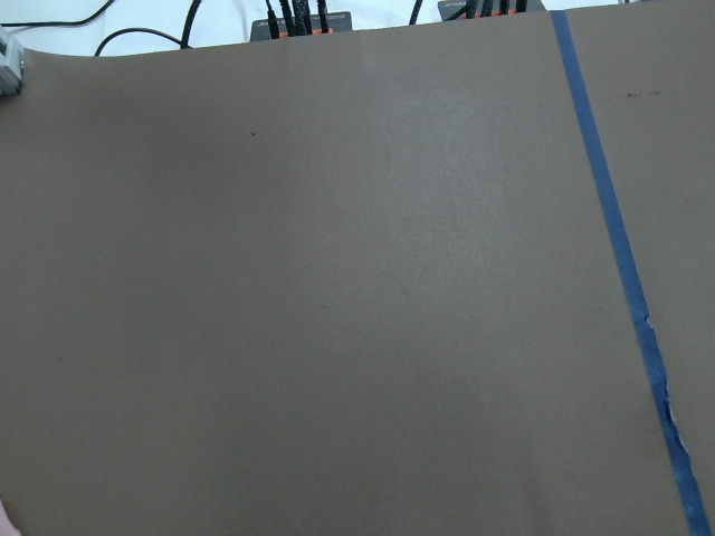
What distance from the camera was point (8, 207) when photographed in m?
0.328

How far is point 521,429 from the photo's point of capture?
0.878ft

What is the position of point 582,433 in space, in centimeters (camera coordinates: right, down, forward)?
(11.5, 8.6, 26.6)

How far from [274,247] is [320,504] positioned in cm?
14.4

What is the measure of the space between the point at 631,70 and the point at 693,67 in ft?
0.134

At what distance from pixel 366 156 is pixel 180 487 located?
21.7cm

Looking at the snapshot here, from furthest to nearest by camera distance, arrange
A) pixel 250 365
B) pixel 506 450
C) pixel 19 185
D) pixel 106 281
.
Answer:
pixel 19 185
pixel 106 281
pixel 250 365
pixel 506 450

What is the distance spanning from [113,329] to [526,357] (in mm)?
233

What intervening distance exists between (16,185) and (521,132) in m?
0.327

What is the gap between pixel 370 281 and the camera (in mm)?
300

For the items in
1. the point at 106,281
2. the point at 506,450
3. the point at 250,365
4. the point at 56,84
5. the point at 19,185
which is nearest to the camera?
the point at 506,450

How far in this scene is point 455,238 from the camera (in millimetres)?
307

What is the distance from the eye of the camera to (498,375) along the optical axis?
0.912ft

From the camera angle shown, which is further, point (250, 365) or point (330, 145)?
point (330, 145)

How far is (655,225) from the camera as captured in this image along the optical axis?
30.5 centimetres

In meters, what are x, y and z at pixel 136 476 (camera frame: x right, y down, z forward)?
(-0.115, 0.109, 0.267)

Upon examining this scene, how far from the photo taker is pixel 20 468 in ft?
0.890

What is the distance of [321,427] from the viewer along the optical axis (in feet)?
0.893

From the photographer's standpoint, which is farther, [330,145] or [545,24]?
[545,24]

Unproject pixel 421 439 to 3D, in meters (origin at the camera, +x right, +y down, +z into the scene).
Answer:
(0.033, 0.090, 0.268)

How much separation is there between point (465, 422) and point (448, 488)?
33mm

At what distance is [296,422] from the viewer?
274mm

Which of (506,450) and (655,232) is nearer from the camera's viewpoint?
(506,450)
